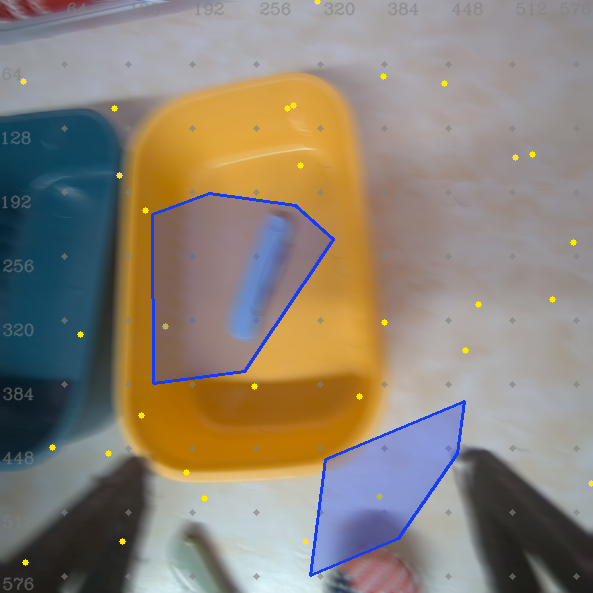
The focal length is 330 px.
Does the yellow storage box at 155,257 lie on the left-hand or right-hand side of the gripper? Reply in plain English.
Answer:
In this image, the yellow storage box at 155,257 sits on the gripper's left.
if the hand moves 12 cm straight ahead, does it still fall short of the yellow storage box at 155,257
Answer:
yes
